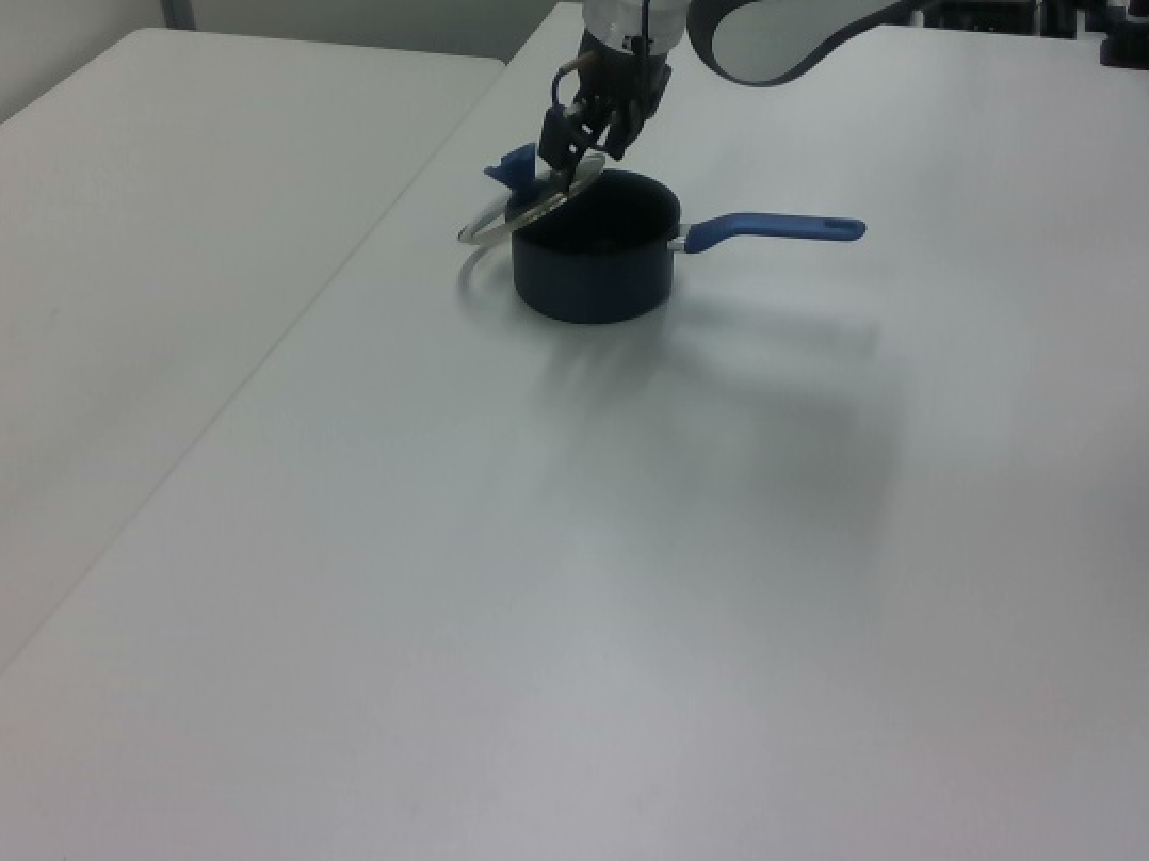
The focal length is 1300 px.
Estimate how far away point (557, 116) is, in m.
1.12
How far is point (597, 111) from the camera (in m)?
1.14
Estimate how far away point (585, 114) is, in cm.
113.1
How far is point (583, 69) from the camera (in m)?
1.11
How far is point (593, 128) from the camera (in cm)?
115.2
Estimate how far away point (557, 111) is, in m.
1.12
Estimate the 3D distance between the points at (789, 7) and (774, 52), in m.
0.03
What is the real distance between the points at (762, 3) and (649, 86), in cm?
20.8
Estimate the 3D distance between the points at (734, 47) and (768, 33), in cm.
2.6
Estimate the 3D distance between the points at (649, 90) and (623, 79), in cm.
3.2
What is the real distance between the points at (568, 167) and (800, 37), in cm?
30.6
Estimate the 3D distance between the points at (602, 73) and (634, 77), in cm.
2.7
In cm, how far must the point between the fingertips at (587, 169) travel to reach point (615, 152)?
3.5
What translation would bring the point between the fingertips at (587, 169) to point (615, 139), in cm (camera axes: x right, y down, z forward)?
2.6, -2.9, 0.2
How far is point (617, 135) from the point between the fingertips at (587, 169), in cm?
4.2
